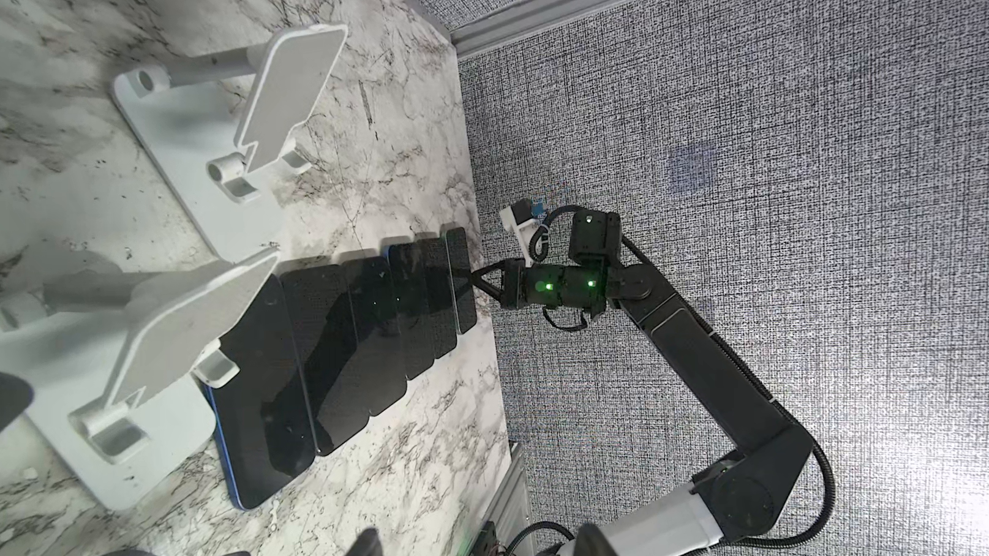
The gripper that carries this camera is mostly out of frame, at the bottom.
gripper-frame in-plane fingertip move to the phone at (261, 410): left 5.9 inches / down 3.9 inches
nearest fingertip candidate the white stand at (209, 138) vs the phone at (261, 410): the phone
